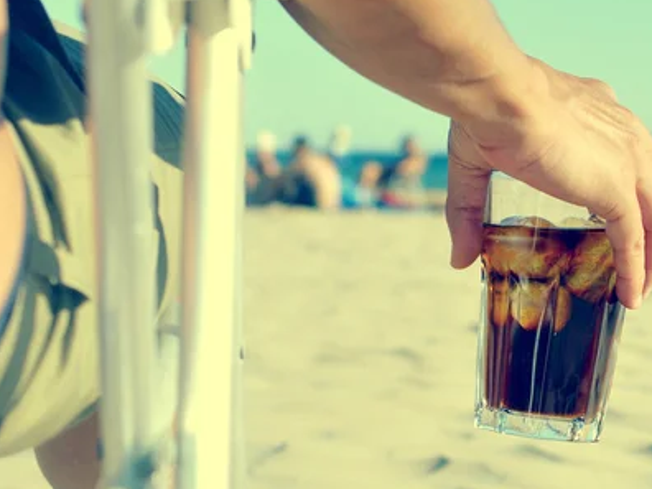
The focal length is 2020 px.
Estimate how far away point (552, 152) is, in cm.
102.1
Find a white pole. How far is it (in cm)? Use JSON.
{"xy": [208, 445], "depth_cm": 88.2}
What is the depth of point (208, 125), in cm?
88.8
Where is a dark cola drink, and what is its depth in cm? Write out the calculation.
Pixel: (547, 328)
Opposite edges: (547, 221), (547, 437)
Apparent span = 437 - 221 = 216 px
Physical span ≈ 12.0 cm
Depth = focal length * physical span / apparent span = 2020 * 12.0 / 216 = 112.2 cm
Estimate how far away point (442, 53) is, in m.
0.960
